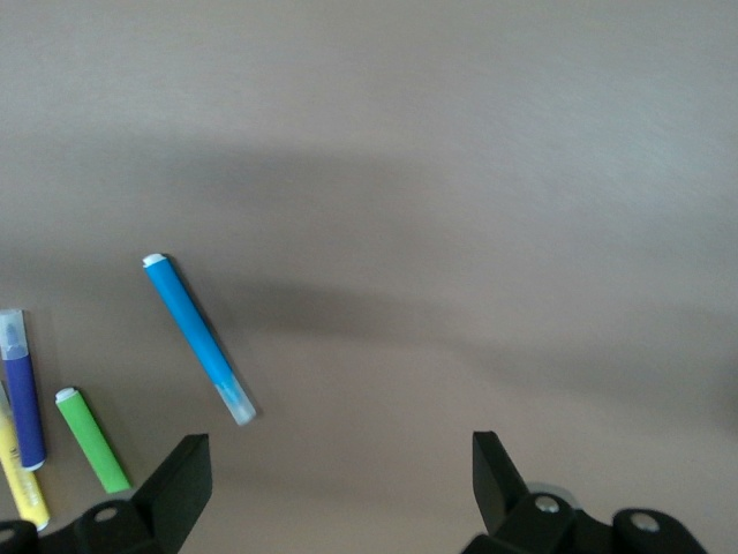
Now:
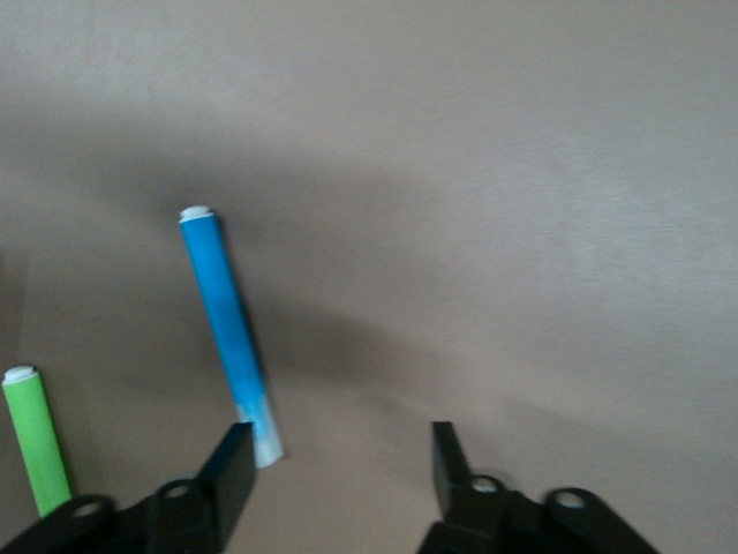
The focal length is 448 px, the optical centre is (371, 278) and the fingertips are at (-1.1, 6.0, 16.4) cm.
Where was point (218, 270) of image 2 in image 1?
[179, 295]
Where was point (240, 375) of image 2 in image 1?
[211, 364]
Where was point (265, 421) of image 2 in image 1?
[237, 392]
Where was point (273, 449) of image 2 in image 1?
[248, 410]
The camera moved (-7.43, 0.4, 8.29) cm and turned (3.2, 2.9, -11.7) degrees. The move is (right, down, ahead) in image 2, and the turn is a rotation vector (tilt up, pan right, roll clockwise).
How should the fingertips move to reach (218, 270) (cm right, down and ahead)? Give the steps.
Same point in image 1: (179, 295)
Lens distortion: small
Corrected for the turn = (179, 295) rotated by (-3.2, -2.9, 11.7) degrees = (149, 278)
Disparity in x = 149 - 218 = -69 px
Pixels from centre = 149 - 371 = -222 px
Depth = (focal length * move right - pixels from centre * move ahead) / disparity = (448 * (-7.43) - (-222) * 8.29) / (-69) = (-3328.64 - (-1840.38)) / (-69) = -1488.26 / (-69) = 21.6 cm
Right of the camera = (x - centre x) * depth / focal length = (218 - 371) * 21.6 / 448 = -7.4 cm
Down from the camera = (y - centre y) * depth / focal length = (270 - 278) * 21.6 / 448 = -0.4 cm
Offset = (right, down, depth) - fingertips = (-7.4, -0.4, 21.6) - (-1.1, 6.0, 16.4) = (-6.3, -6.4, 5.2) cm
Is that point where the fingertips would close? no
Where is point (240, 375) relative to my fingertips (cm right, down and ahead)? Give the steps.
Same point in image 1: (211, 364)
Lens distortion: small
Corrected for the turn = (211, 364) rotated by (-3.2, -2.9, 11.7) degrees = (166, 354)
Disparity in x = 166 - 240 = -74 px
Pixels from centre = 166 - 371 = -205 px
Depth = (focal length * move right - pixels from centre * move ahead) / disparity = (448 * (-7.43) - (-205) * 8.29) / (-74) = (-3328.64 - (-1699.45)) / (-74) = -1629.19 / (-74) = 22.0 cm
Right of the camera = (x - centre x) * depth / focal length = (240 - 371) * 22.0 / 448 = -6.4 cm
Down from the camera = (y - centre y) * depth / focal length = (375 - 278) * 22.0 / 448 = 4.8 cm
Offset = (right, down, depth) - fingertips = (-6.4, 4.8, 22.0) - (-1.1, 6.0, 16.4) = (-5.3, -1.2, 5.6) cm
Is that point where the fingertips would close? no
